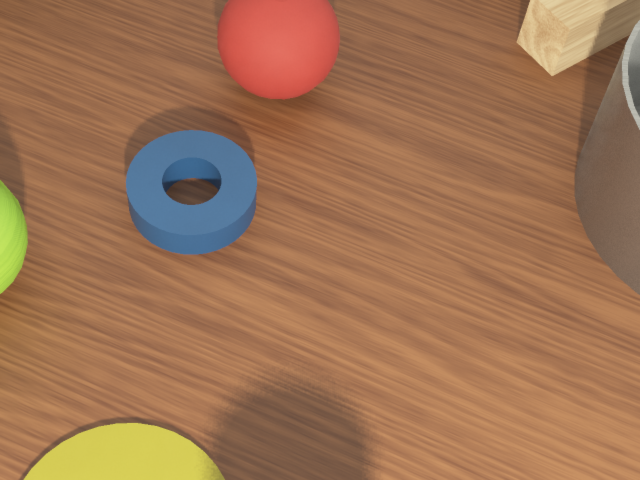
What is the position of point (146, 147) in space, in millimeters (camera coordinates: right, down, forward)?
(-95, -51, 565)

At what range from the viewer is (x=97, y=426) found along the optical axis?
495 millimetres

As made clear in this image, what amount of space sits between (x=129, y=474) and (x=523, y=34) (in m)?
0.365

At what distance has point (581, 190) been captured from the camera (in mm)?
580

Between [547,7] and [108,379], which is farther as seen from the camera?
[547,7]

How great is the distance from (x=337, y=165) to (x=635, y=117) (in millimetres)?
171

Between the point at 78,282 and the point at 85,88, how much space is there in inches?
5.28

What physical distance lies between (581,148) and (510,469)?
0.212 metres

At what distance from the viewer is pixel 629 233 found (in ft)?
1.764

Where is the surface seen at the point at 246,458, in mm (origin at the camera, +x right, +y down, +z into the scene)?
(-35, 105, 492)

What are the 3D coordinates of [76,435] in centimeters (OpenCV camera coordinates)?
(-11.5, 9.3, 48.7)

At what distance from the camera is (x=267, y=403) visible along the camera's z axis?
0.508 m

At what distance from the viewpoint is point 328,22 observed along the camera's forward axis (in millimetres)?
579

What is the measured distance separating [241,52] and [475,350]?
0.208 m

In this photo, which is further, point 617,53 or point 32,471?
point 617,53

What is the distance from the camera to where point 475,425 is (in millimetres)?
510

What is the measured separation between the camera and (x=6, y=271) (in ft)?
1.626

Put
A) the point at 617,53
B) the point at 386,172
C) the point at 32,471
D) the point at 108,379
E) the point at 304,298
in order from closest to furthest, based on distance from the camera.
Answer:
the point at 32,471 → the point at 108,379 → the point at 304,298 → the point at 386,172 → the point at 617,53

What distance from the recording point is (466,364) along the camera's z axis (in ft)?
1.732

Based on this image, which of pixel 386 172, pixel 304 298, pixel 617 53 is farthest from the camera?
pixel 617 53

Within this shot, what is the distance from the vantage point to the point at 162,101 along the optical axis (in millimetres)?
609

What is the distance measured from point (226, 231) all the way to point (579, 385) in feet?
0.655
